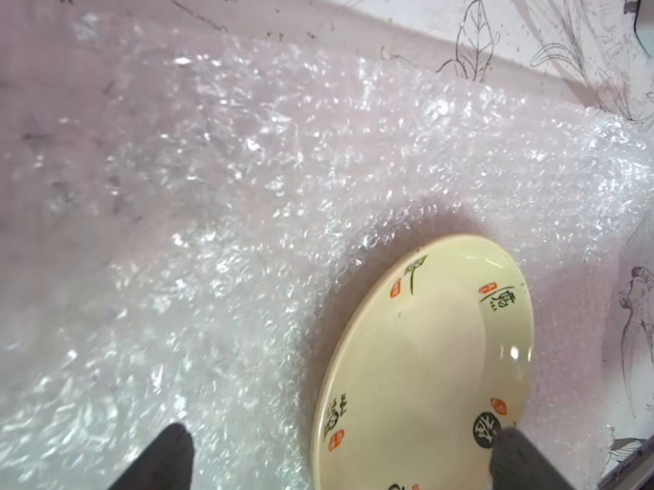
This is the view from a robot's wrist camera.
What's the range from the camera to the spot at pixel column 310, row 104 in cm? Answer in a sentence. -> It's about 16.8 cm away.
distance from the spot at pixel column 323, row 92 to the spot at pixel column 310, row 104 in cm? Answer in a sentence. -> The distance is about 0.8 cm.
Estimate how far from the lens the spot at pixel column 540, row 261 is. (in cm) Tell me briefly. -> About 28.0 cm from the camera.
